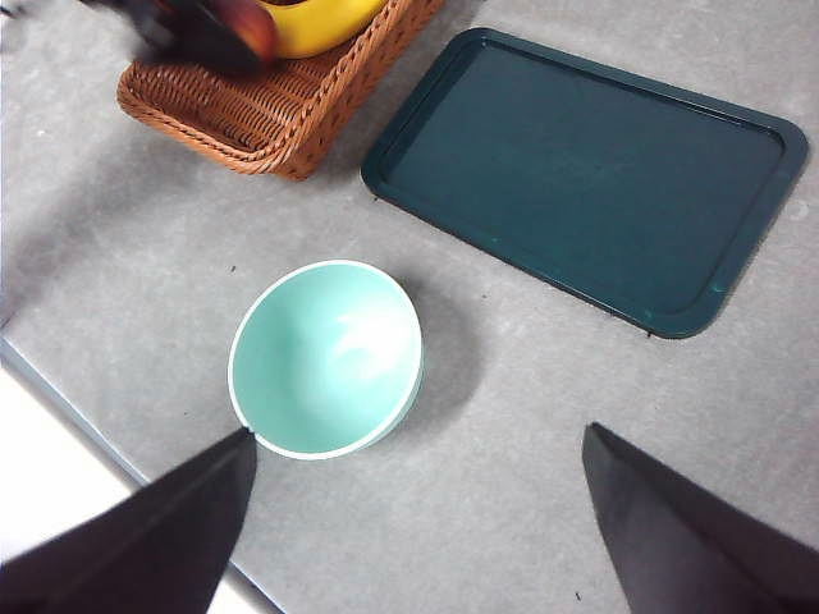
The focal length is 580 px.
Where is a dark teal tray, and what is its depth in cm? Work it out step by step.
Location: (584, 173)
Endpoints: (420, 81), (758, 246)
Span in the image = sqrt((758 - 420)**2 + (246 - 81)**2) = 376 px
Real span ~ 27.1 cm
Distance = focal length * real span / span in the image = 580 * 27.1 / 376 = 41.8 cm
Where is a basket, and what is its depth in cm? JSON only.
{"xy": [277, 102], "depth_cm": 48.8}
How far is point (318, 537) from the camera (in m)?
0.35
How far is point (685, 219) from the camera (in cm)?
36.0
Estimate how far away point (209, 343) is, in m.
0.43
